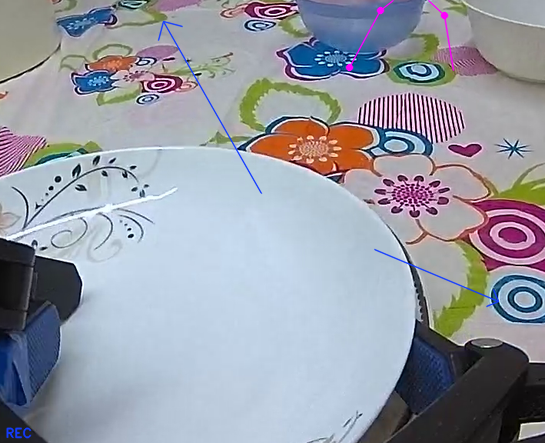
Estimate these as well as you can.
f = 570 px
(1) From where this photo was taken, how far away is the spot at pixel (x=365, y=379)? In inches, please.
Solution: 4.7
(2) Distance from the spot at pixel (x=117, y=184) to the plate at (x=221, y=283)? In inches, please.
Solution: 2.2
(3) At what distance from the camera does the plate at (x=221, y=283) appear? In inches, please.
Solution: 6.6
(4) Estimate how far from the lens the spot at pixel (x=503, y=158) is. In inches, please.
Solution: 11.0
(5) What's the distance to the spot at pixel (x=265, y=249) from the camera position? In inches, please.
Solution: 6.7
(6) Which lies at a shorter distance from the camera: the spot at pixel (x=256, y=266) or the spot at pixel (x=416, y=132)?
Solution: spot at pixel (x=256, y=266)
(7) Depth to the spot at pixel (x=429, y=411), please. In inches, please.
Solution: 2.9
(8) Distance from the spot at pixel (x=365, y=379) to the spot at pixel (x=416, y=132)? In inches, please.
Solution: 8.3
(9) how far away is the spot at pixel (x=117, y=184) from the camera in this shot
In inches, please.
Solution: 7.6
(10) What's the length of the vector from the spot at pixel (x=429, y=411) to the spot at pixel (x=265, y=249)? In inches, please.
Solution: 3.9
